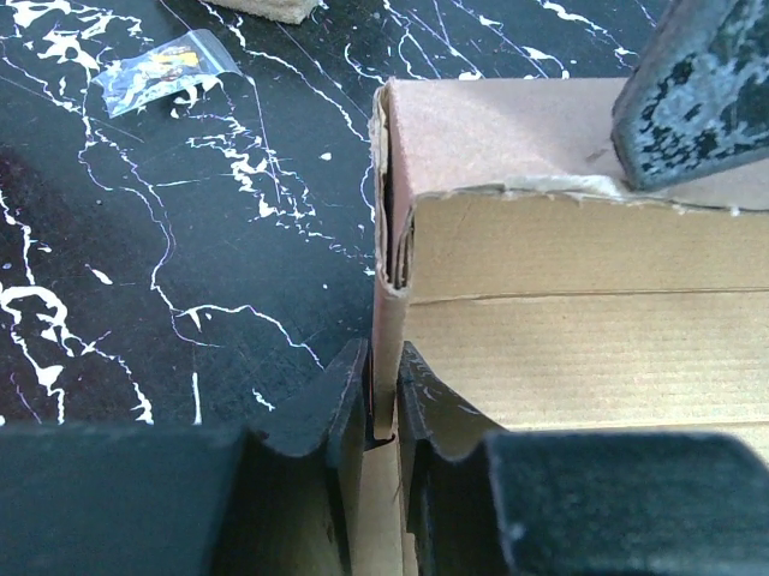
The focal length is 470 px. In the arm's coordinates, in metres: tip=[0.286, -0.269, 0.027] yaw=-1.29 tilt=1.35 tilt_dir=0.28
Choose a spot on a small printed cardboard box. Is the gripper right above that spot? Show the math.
Small printed cardboard box: at (574, 300)
Where the gripper would land: (380, 353)
Gap right in the picture ≈ 0.072 m
Gap up in the picture ≈ 0.027 m
Picture right, in the arm's axes = (cos(yaw), sin(yaw)) = (cos(-1.29), sin(-1.29)) = (0.277, -0.961)
Picture up, in the arm's axes = (-sin(yaw), cos(yaw)) = (0.961, 0.277)
Move = gap right × picture right + gap up × picture up = 0.072 × (0.277, -0.961) + 0.027 × (0.961, 0.277) = (0.046, -0.062) m
Target = tip + move = (0.286, -0.269) + (0.046, -0.062) = (0.332, -0.331) m
Distance to move = √(0.046² + (-0.062)²) = 0.077 m
Lined up (within 0.02 m)? 0.077 ≥ 0.02, so no
